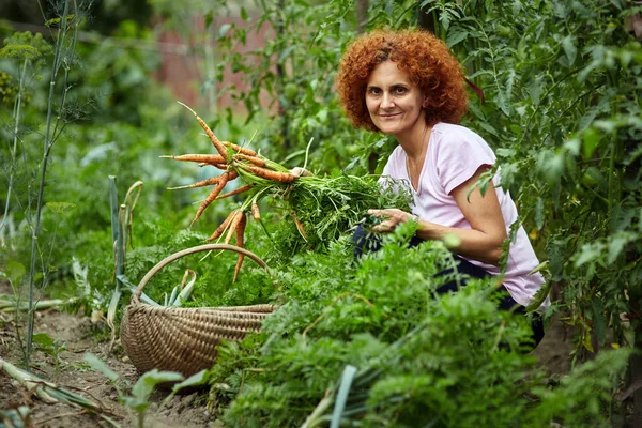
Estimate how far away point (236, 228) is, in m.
2.92
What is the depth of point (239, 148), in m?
2.95
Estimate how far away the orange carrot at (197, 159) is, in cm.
293.4
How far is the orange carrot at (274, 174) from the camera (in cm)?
284.0
